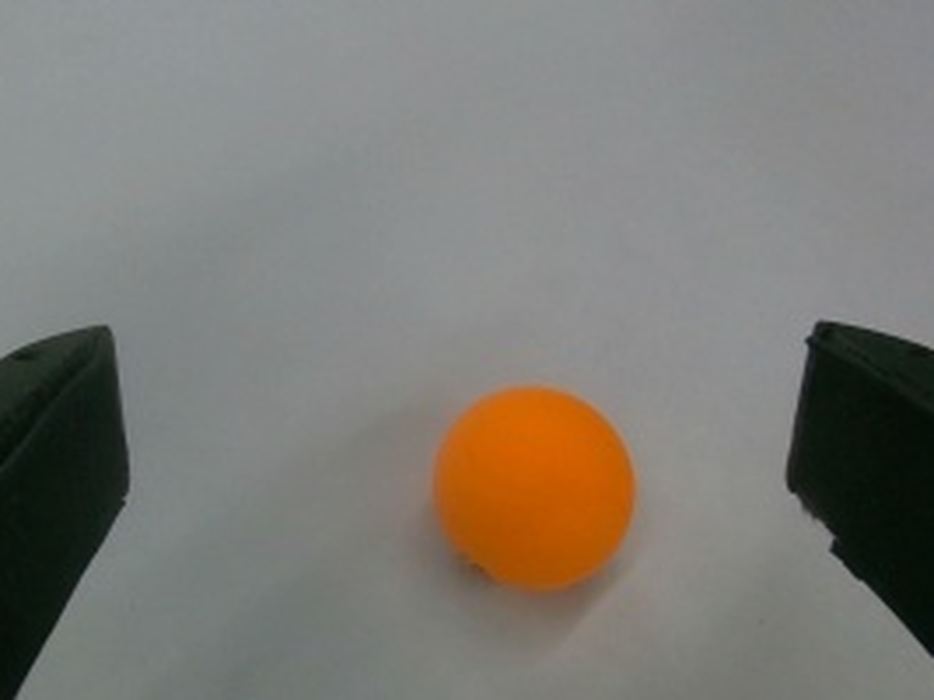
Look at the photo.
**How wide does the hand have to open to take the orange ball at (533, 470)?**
0.038 m

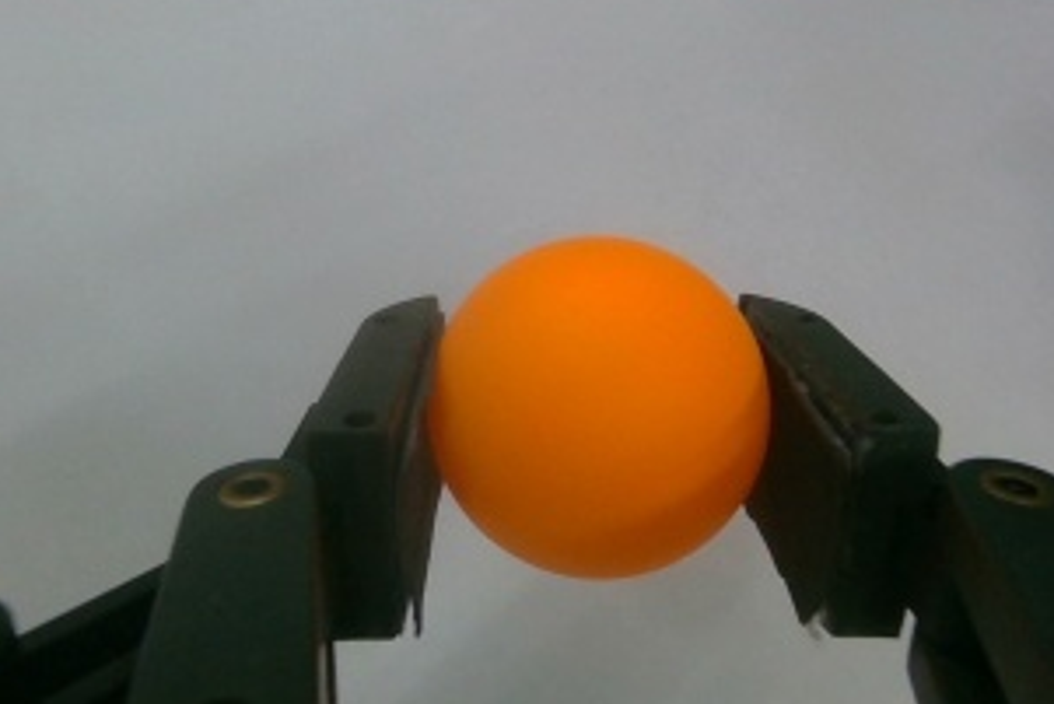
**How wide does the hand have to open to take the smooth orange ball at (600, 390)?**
0.034 m

